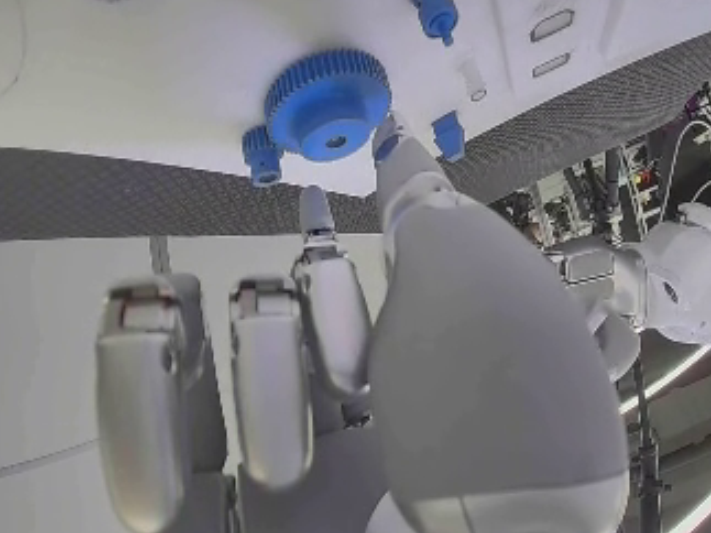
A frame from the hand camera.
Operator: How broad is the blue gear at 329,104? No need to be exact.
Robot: 57 mm, roughly.
